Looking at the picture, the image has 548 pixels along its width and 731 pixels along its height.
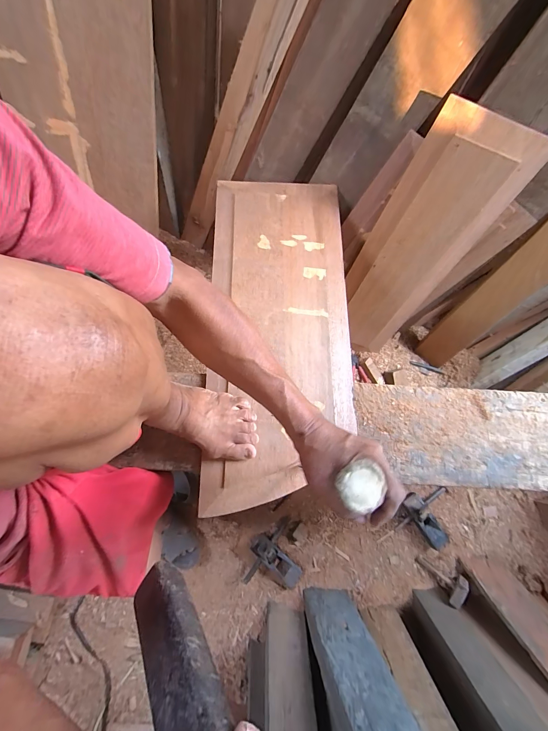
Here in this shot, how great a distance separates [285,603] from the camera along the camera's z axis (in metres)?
0.976

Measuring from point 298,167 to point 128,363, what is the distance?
733mm

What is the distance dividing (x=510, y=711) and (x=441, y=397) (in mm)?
699

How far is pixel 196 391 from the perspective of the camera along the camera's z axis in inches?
20.88

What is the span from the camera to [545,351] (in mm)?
907

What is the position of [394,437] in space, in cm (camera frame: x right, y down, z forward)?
(22.8, 13.6, 57.6)

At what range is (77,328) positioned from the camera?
14.5 cm

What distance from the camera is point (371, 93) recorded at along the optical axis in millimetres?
571

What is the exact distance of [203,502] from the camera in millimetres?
508

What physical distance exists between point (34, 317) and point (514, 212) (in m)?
0.850

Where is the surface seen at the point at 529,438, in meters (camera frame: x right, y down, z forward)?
(0.488, 0.139, 0.582)

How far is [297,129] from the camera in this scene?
64.7 centimetres

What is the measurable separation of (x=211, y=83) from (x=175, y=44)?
0.085m

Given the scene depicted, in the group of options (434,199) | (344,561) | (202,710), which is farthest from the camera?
(344,561)

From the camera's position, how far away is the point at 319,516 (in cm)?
108.2

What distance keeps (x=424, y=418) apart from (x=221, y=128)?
2.427ft

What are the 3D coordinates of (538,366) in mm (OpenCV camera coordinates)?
(811, 3, 934)

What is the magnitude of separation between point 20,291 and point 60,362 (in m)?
0.035

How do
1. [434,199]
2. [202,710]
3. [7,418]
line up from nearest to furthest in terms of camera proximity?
[7,418], [202,710], [434,199]

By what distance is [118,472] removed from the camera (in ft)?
1.500

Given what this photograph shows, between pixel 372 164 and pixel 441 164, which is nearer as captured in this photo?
pixel 441 164

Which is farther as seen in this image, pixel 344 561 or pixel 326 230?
pixel 344 561

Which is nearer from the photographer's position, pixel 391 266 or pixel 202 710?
pixel 202 710
